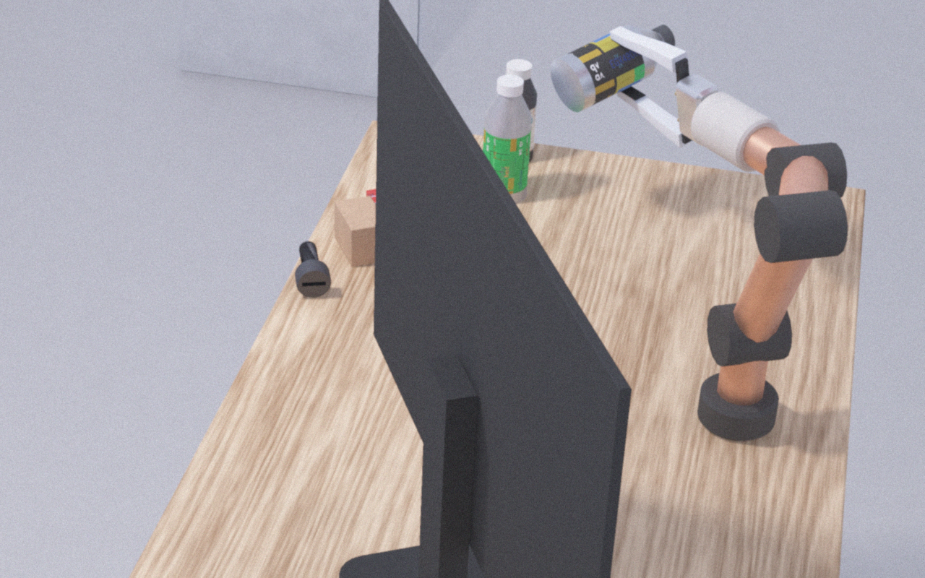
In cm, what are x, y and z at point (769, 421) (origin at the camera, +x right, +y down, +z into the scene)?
(30.3, 13.1, 184.9)

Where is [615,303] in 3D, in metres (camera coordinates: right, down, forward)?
(0.167, 0.015, 2.046)

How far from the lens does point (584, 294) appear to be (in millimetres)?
2058

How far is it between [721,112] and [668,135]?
0.129 meters

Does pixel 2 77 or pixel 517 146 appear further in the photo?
pixel 2 77

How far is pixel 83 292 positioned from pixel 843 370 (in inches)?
79.53

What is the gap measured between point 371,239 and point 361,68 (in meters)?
2.273

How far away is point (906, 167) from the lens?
4165mm

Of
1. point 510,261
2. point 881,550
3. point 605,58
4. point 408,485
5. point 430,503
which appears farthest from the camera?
point 881,550

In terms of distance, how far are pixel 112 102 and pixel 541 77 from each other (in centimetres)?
100.5

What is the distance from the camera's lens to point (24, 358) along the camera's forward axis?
3.445 m

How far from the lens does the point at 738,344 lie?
1.791 metres

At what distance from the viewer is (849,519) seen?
10.376 feet

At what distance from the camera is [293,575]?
1.668 metres

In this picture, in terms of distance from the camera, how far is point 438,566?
5.006 ft

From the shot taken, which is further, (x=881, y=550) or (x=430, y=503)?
(x=881, y=550)

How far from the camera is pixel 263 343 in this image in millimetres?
1957
